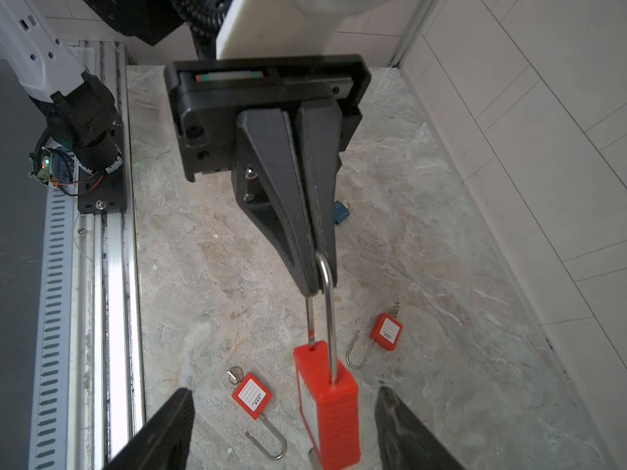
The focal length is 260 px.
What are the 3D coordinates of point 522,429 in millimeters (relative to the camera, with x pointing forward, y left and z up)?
(479, -350, -309)

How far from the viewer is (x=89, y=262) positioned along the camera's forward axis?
367mm

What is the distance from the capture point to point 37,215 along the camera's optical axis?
1.212 feet

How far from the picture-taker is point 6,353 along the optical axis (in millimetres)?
288

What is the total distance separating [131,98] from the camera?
1.707 ft

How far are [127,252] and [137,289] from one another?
6.3 centimetres

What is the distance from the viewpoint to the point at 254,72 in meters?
0.12

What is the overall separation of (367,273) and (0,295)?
0.58 m

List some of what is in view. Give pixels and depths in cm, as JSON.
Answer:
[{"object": "red padlock", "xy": [328, 402], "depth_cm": 11.3}]

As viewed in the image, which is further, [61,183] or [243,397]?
[61,183]

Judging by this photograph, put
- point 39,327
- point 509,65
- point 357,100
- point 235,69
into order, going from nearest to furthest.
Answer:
point 235,69, point 357,100, point 39,327, point 509,65

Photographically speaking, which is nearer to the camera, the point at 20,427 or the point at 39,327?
the point at 20,427

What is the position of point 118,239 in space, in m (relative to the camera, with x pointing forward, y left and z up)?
(0.396, 0.324, -0.007)

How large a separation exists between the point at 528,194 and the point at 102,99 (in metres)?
0.78

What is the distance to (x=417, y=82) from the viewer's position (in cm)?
82.0

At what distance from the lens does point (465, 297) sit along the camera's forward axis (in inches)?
22.01

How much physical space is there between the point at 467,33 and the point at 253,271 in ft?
2.30

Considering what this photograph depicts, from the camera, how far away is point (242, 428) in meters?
0.35
